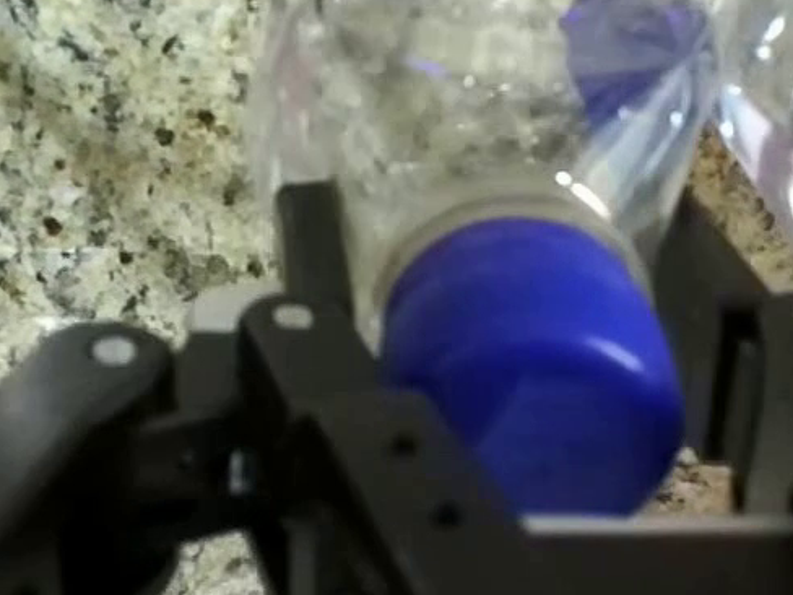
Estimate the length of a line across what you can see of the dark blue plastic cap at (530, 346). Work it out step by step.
Real span ≈ 3.4 cm
Edges: (430, 246), (662, 478)
Apparent span = √((662 - 430)² + (478 - 246)²) = 328 px
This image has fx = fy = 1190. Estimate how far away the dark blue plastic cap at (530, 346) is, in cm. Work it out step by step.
Depth = focal length × real span / apparent span = 1190 × 3.4 / 328 = 12.3 cm
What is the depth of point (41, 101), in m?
0.301
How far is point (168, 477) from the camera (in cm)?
11.6
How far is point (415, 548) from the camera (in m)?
0.084
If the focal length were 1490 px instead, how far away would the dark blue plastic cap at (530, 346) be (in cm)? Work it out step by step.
Depth = focal length × real span / apparent span = 1490 × 3.4 / 328 = 15.4 cm
